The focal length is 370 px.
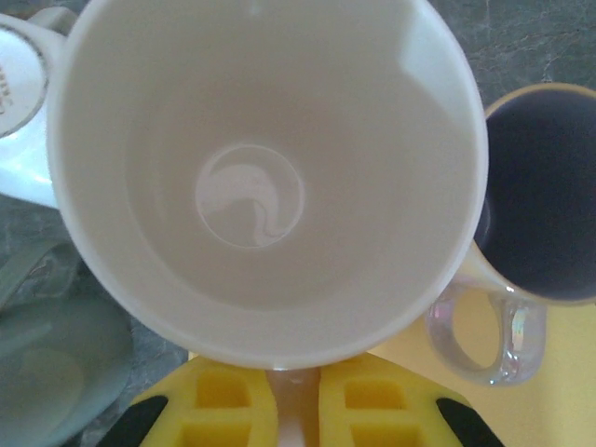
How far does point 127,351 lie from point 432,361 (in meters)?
0.20

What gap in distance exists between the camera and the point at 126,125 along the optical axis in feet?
0.27

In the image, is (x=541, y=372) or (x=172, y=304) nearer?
(x=172, y=304)

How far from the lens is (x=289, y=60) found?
3.87 inches

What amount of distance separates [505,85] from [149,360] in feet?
1.04

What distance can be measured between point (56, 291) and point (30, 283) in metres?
0.02

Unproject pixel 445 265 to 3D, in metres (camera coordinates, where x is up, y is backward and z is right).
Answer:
(-0.009, -0.071, 0.028)

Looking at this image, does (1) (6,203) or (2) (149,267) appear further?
(1) (6,203)

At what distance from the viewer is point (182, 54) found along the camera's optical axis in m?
0.09

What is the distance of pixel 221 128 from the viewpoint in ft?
0.39

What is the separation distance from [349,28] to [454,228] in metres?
0.05

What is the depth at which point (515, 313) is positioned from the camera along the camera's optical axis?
0.498ft

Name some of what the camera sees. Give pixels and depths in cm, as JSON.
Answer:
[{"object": "dark-lined mug", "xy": [540, 186], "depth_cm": 19.4}]

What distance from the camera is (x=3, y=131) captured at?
5.20 inches

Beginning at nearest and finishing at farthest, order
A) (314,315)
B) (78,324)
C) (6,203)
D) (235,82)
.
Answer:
(314,315), (235,82), (78,324), (6,203)

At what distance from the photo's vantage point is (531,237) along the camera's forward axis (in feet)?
0.66

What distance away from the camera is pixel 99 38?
0.06m

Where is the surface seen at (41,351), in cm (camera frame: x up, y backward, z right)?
(-6.1, -16.7, -12.1)
